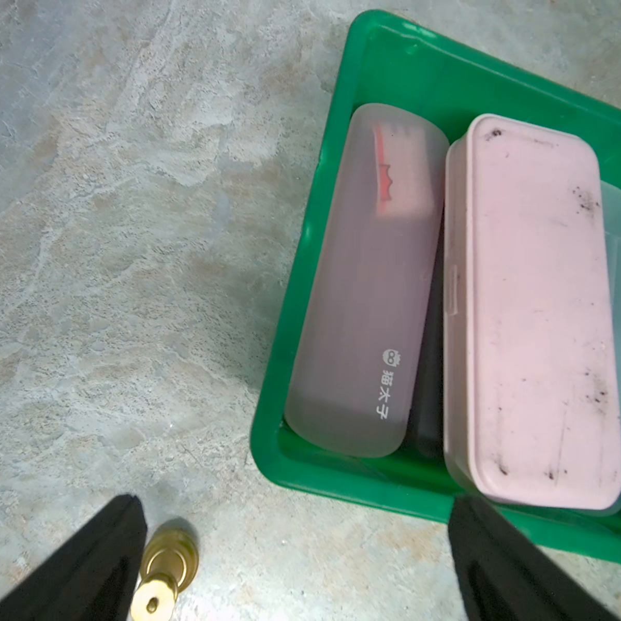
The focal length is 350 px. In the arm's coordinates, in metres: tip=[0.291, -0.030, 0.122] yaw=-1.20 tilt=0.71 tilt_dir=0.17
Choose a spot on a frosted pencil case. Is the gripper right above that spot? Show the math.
Frosted pencil case: at (360, 290)
Where the gripper would land: (277, 470)
Offset right in the image ≈ 0.053 m
Offset up in the image ≈ 0.087 m
Image right, in the arm's axes = (cos(yaw), sin(yaw)) = (cos(-1.20), sin(-1.20)) = (0.362, -0.932)
Image up, in the arm's axes = (-sin(yaw), cos(yaw)) = (0.932, 0.362)
Move = offset right × image right + offset up × image up = 0.053 × (0.362, -0.932) + 0.087 × (0.932, 0.362) = (0.100, -0.018) m
Target = tip + move = (0.291, -0.030) + (0.100, -0.018) = (0.391, -0.048) m
Distance to move = √(0.100² + (-0.018)²) = 0.102 m
Lined up (within 0.02 m)? 0.102 ≥ 0.02, so no
